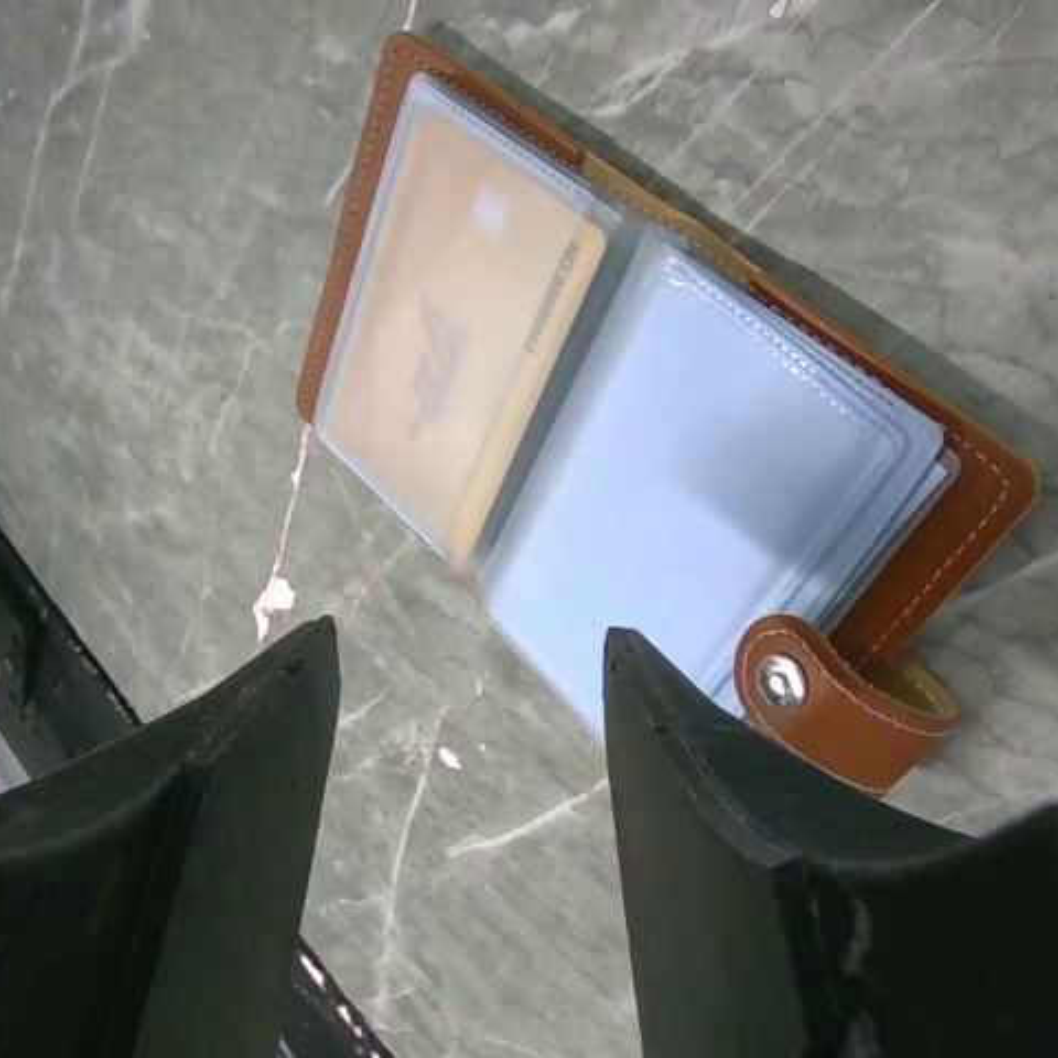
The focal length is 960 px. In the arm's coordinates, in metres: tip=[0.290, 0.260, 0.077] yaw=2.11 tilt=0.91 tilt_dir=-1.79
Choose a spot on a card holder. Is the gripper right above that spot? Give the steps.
Card holder: at (799, 585)
Where the gripper would land: (662, 562)
Gap right in the picture: about 0.028 m
Gap up in the picture: about 0.003 m
Picture right, in the arm's axes = (cos(yaw), sin(yaw)) = (cos(2.11), sin(2.11)) = (-0.513, 0.858)
Picture up, in the arm's axes = (-sin(yaw), cos(yaw)) = (-0.858, -0.513)
Move = gap right * picture right + gap up * picture up = 0.028 * (-0.513, 0.858) + 0.003 * (-0.858, -0.513) = (-0.017, 0.022) m
Goal = tip + move = (0.290, 0.260) + (-0.017, 0.022) = (0.273, 0.282) m
Distance to move = sqrt((-0.017)^2 + 0.022^2) = 0.028 m
Lined up (within 0.02 m)? 0.028 >= 0.02, so no
